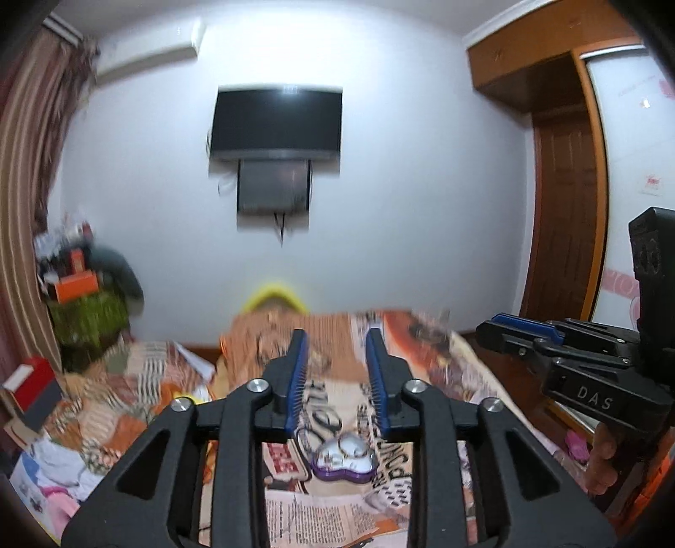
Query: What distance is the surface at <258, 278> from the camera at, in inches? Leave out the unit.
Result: 57.9
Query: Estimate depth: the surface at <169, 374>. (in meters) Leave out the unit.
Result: 0.765
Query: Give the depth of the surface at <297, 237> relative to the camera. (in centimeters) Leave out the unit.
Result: 146.6
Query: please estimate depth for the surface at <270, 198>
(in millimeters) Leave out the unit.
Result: 1313
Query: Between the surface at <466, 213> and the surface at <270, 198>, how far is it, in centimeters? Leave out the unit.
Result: 133.1
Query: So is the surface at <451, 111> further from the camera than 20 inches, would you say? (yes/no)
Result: yes
